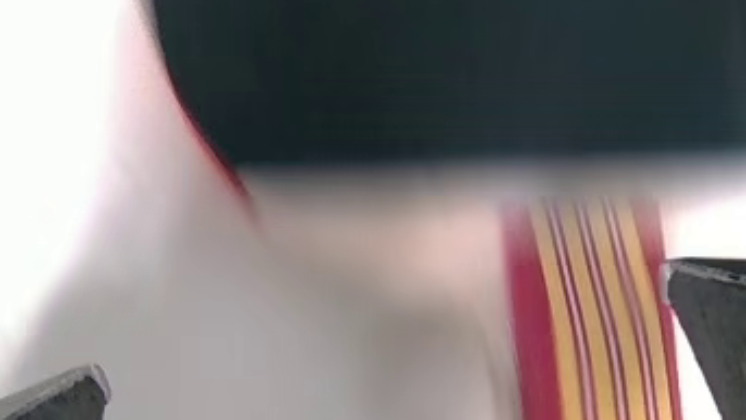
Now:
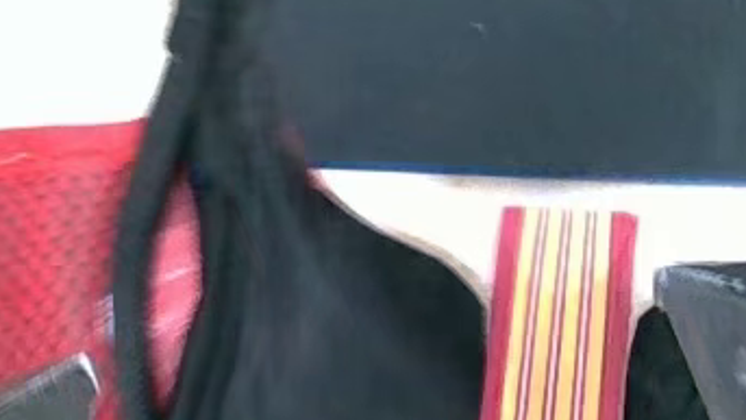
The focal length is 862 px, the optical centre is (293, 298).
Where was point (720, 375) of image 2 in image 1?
on the gripper
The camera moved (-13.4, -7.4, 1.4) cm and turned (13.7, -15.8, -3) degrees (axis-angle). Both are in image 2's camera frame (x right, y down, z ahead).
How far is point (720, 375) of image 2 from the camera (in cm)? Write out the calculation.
In image 1: it moves with the camera, so can't triangulate
Depth by eye: about 8.9 cm
